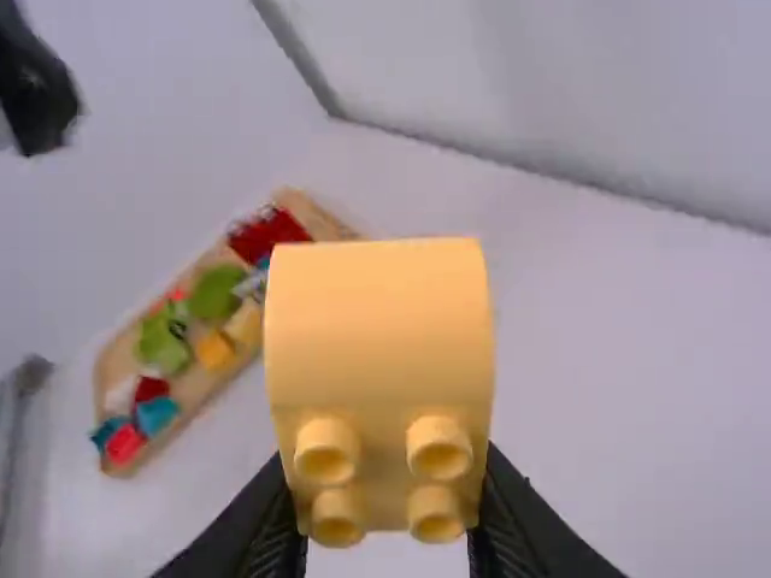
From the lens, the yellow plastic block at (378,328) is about 2.6 in away.
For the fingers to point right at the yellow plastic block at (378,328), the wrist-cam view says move up.
